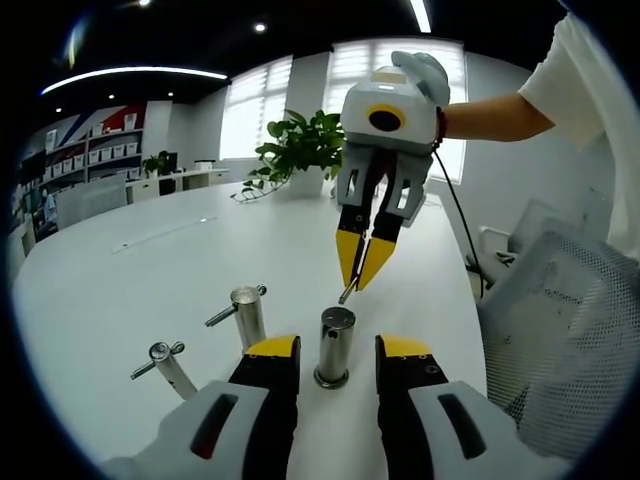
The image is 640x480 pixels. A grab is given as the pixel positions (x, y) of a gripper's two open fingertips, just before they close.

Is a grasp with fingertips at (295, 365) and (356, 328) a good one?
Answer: Yes

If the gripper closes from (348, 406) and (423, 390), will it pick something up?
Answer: No

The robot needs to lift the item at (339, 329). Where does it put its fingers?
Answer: [[297, 347], [366, 345]]

